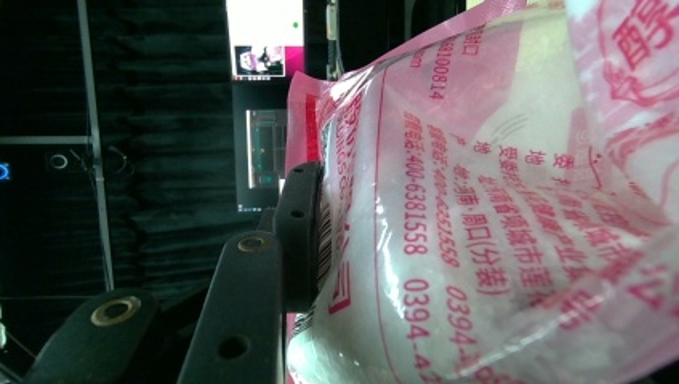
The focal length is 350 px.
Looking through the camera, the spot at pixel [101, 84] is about 2.4 metres away.
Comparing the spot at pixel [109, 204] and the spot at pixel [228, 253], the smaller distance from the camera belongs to the spot at pixel [228, 253].
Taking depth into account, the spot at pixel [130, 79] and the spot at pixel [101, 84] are 0.2 metres apart.
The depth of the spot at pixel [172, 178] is 2.5 metres.
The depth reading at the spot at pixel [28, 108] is 2.4 metres.
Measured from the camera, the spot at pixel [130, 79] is 2.4 metres away.
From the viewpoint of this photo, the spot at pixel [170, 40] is 2.3 metres away.
